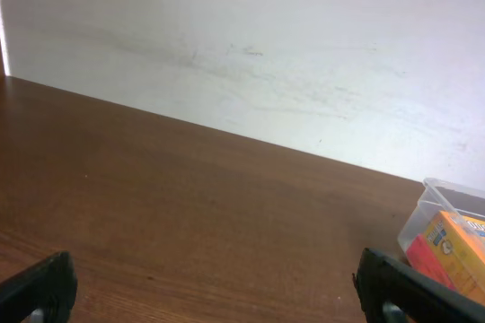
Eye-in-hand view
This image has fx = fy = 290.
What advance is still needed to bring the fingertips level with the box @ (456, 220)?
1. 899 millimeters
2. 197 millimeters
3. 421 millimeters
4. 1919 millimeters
2
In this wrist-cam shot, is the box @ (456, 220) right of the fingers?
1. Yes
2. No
1
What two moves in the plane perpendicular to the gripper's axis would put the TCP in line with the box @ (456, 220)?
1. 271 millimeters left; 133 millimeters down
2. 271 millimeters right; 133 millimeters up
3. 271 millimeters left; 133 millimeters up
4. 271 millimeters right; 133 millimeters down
4
